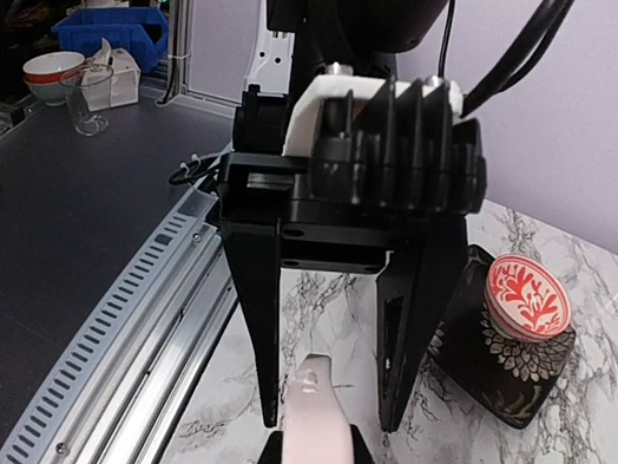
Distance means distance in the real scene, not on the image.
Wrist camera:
distance from pixel (107, 240) to pixel (67, 309) is roughly 10.3 cm
The image puts pixel (252, 119) at a depth of 41.8 cm.
Looking through the camera, pixel (490, 338) is about 42.4 cm away.
A string stretched from pixel (490, 338) to pixel (544, 282) would measure 10.1 cm.
Along the camera's viewing axis, pixel (201, 275) is 42.6 cm out.
Between pixel (67, 309) and pixel (107, 240), the nearer to the camera turns out to be pixel (67, 309).
The range from the camera to pixel (544, 282) is 43.8 cm.
From the lens, pixel (86, 275) is about 39.2 cm away.
